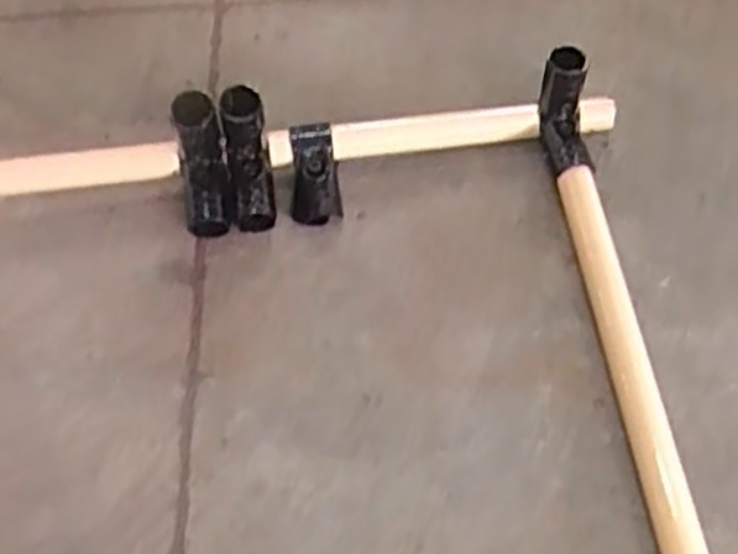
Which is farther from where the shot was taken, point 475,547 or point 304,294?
point 304,294

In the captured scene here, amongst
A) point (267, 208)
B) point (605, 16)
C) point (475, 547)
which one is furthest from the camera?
point (605, 16)

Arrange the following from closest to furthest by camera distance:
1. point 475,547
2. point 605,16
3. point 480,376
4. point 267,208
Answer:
point 475,547 → point 480,376 → point 267,208 → point 605,16

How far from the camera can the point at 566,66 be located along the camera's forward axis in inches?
28.68

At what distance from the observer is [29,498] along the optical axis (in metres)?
0.640

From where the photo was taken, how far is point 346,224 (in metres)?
0.752

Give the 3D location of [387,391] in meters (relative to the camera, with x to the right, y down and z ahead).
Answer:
(0.013, 0.080, 0.673)

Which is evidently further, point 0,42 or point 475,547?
point 0,42

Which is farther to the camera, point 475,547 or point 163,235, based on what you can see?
point 163,235

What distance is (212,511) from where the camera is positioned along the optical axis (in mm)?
623

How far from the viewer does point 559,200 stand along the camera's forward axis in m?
0.742

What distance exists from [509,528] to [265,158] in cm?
34.2

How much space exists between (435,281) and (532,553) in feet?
0.709

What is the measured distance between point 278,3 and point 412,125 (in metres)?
0.230

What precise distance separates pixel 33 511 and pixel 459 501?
0.903 ft

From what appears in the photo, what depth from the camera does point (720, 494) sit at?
2.038 feet

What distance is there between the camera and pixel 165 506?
630 millimetres

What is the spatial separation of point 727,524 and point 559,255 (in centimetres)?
22.4

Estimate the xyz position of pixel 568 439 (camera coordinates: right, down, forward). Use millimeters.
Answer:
(135, 110, 647)

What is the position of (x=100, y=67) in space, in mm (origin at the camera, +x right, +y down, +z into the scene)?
(-234, -183, 855)

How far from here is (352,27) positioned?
0.869 metres

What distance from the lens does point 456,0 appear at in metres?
0.892

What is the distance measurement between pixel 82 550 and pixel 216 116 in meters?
0.325
